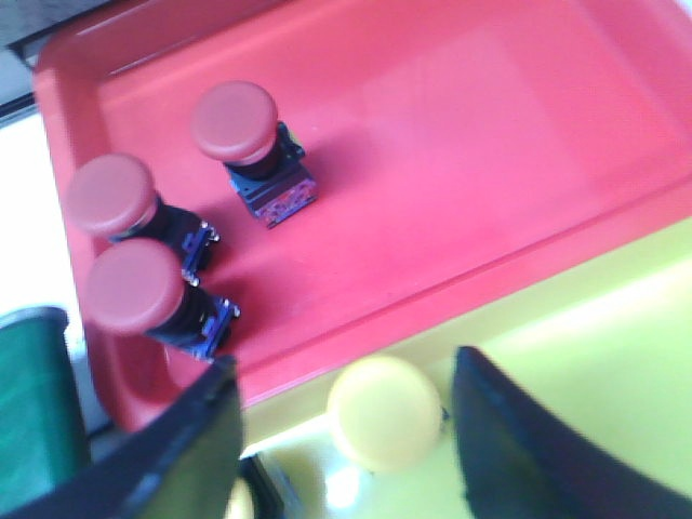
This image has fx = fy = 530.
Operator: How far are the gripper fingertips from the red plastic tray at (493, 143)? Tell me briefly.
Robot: 20.9 centimetres from the fingertips.
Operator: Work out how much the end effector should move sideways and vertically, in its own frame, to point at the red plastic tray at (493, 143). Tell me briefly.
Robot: Shift 7.7 centimetres to the right and 2.2 centimetres up.
